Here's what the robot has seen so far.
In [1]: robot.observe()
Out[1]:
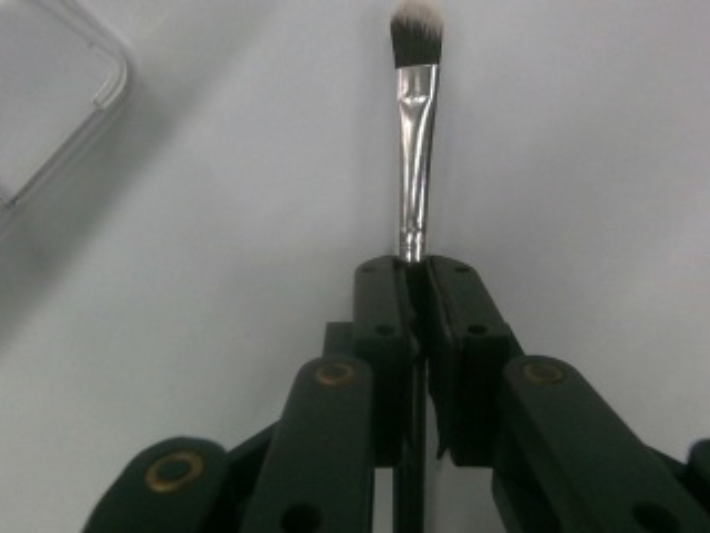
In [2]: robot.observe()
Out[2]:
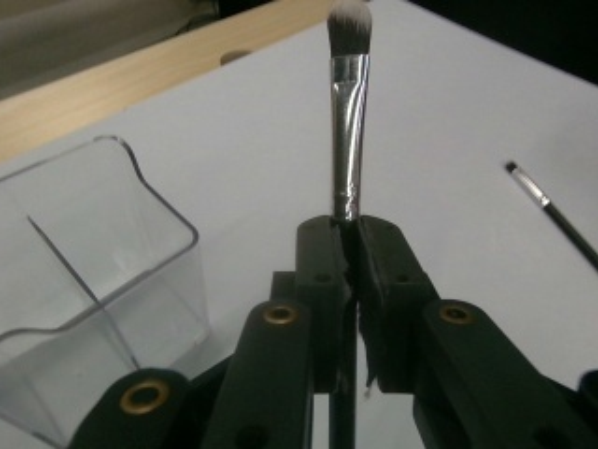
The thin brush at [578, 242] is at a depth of 29.3 centimeters.
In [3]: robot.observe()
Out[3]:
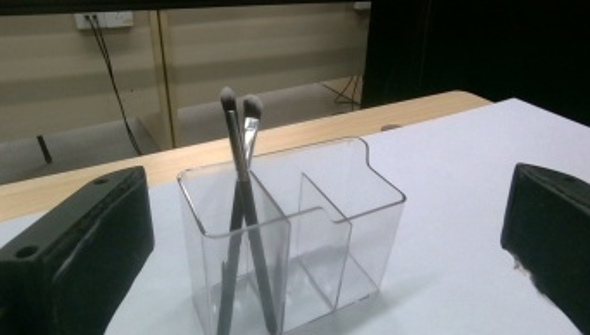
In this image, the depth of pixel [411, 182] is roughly 40.4 centimeters.
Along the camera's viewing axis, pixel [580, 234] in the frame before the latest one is 29.7 centimeters out.
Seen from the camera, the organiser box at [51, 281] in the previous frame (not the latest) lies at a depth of 18.7 centimeters.
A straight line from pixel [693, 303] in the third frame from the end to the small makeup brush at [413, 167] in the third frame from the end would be 7.8 centimeters long.
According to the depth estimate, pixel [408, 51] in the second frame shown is 45.1 centimeters from the camera.
